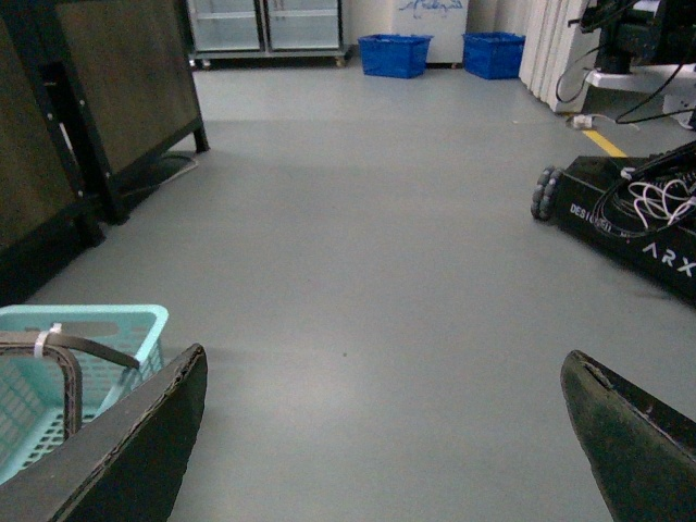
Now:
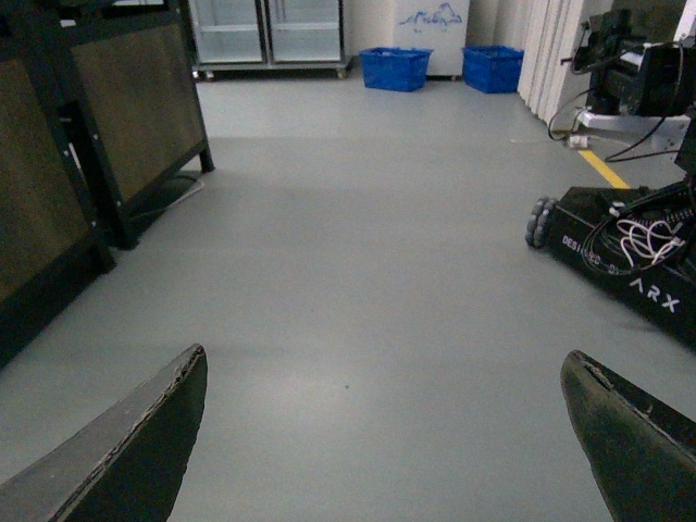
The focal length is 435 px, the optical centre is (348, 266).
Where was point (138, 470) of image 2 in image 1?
on the gripper
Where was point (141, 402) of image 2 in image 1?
on the gripper
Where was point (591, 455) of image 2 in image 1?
on the gripper
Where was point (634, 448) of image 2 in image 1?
on the gripper
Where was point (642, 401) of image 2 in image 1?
on the gripper
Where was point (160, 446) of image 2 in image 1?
on the gripper
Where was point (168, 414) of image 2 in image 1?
on the gripper
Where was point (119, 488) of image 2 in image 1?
on the gripper
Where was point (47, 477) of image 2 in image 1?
on the gripper
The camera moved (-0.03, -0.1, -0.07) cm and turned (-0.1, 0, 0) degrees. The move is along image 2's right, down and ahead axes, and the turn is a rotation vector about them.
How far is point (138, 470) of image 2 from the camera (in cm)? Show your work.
In image 1: it moves with the camera, so can't triangulate
Depth ≈ 7.2 cm
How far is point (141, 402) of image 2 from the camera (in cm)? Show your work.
In image 1: it moves with the camera, so can't triangulate
Depth ≈ 7.7 cm
